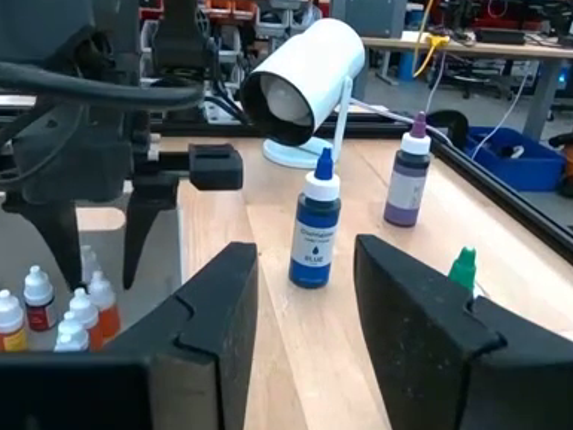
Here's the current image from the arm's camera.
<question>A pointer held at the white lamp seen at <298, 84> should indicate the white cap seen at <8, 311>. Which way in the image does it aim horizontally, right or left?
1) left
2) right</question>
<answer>1)</answer>
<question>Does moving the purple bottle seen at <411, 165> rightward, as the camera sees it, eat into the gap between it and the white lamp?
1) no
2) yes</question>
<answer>1)</answer>
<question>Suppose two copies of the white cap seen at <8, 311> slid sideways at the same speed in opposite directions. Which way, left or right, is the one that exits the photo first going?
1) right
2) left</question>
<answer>2)</answer>
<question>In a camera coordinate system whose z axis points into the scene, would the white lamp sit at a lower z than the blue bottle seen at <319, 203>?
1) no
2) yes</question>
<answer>1)</answer>
